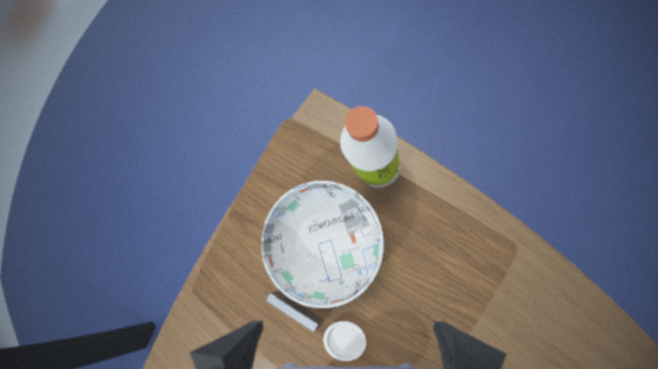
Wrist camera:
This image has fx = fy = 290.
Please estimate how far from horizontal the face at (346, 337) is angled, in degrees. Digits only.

0

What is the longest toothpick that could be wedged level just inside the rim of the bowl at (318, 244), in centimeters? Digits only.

15.2

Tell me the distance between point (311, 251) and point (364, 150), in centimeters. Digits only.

18.0

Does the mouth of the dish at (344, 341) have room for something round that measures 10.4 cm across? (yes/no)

no

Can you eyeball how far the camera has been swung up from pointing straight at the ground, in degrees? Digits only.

19

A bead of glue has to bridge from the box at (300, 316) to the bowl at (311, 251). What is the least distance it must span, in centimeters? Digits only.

1.9

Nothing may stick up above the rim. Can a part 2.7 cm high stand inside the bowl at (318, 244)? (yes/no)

yes

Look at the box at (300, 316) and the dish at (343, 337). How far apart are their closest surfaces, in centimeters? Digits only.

1.1

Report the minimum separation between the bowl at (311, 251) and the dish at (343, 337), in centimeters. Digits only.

3.6

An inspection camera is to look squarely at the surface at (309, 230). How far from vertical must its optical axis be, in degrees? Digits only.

0

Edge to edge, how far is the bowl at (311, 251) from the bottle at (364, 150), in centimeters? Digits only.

2.0

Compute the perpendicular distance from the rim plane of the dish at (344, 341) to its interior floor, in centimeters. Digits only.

0.9

